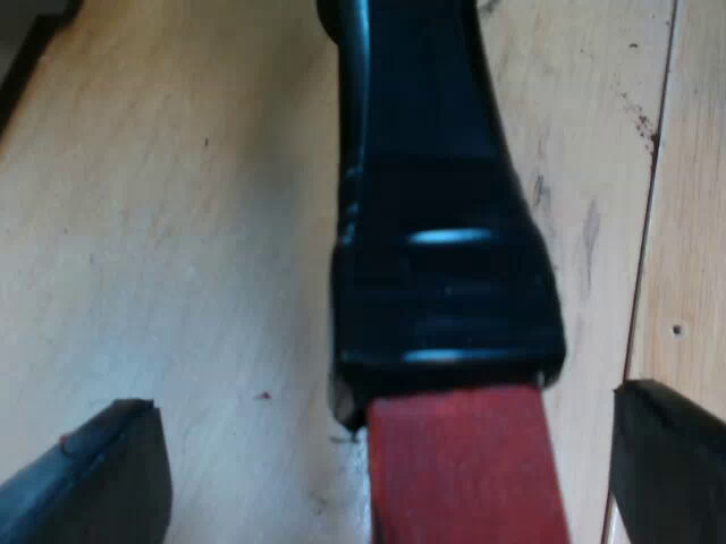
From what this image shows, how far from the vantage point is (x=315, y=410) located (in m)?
0.239

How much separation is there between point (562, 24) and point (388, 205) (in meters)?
0.254

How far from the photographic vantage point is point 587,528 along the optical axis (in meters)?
0.232

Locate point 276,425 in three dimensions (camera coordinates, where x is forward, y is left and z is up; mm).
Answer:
(237, 33, -47)

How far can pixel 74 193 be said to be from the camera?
0.262 m

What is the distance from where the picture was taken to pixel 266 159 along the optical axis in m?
0.273

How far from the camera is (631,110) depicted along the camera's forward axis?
0.961ft

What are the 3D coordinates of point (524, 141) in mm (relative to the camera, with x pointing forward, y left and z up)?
(284, -63, 61)

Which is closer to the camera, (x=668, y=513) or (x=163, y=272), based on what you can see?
(x=668, y=513)

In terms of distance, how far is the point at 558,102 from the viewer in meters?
0.292

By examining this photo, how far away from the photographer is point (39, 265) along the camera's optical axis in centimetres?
25.1

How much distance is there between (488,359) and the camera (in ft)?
0.273

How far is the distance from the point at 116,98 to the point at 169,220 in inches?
2.33

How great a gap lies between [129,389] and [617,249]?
0.618 feet

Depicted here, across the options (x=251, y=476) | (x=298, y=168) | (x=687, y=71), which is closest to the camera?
(x=251, y=476)

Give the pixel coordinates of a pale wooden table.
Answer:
(171, 227)

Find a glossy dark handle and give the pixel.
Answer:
(436, 227)

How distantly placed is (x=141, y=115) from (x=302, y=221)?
79 millimetres

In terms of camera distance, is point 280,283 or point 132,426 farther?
point 280,283
